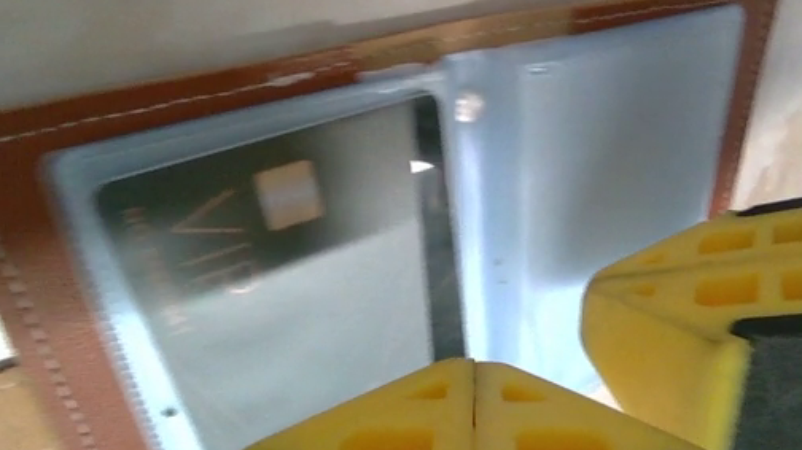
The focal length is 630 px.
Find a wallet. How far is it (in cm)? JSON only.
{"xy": [217, 253], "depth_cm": 9.8}
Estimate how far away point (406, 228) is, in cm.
11.4
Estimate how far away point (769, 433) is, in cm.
9.0
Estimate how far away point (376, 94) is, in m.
0.103
